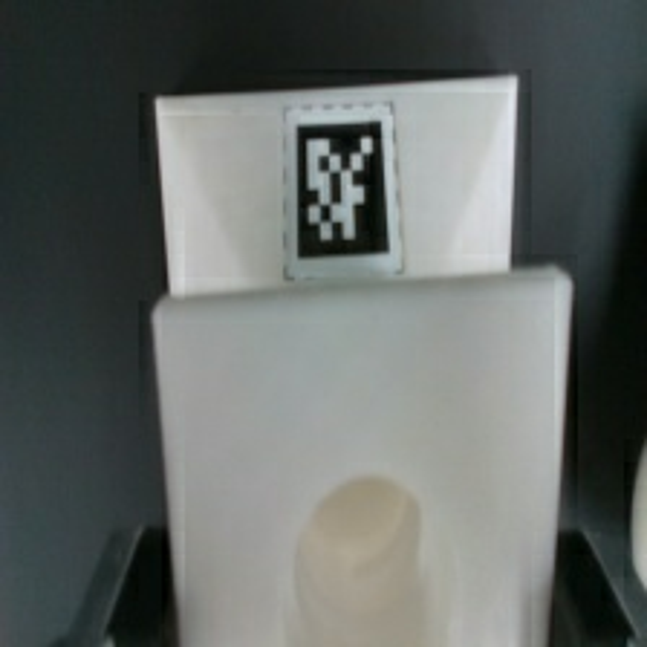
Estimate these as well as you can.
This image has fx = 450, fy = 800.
From where this photo was taken, how far away is the surface at <619, 70>? Answer in a sentence.
Answer:
Judging by eye, the surface at <619, 70> is 5 inches from the camera.
I want to know how far the surface at <405, 53> is from the camera. Answer in a sentence.
Answer:
In camera coordinates, the surface at <405, 53> has a depth of 5 inches.
The surface at <36, 44> is how far from the camera? Answer in a sentence.
Answer:
The estimated depth of the surface at <36, 44> from the camera is 4 inches.
Tell me the distance from the camera to the surface at <590, 64>. Answer in a sentence.
Answer:
The camera sees the surface at <590, 64> at a depth of 5 inches.
